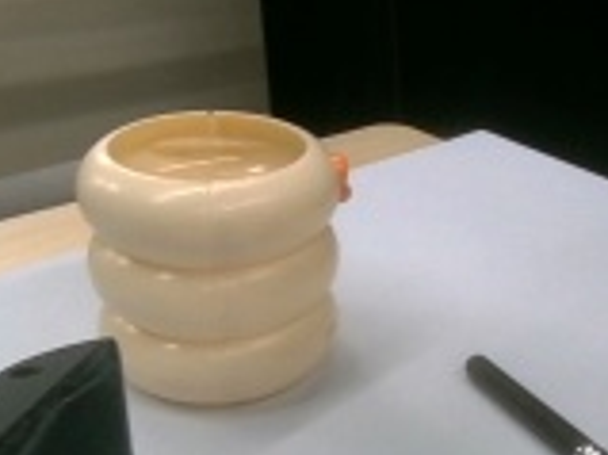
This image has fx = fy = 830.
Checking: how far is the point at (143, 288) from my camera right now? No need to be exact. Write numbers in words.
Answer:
thirty-three centimetres
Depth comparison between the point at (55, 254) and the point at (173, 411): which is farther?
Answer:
the point at (55, 254)
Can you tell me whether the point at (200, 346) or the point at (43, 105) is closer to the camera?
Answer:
the point at (200, 346)
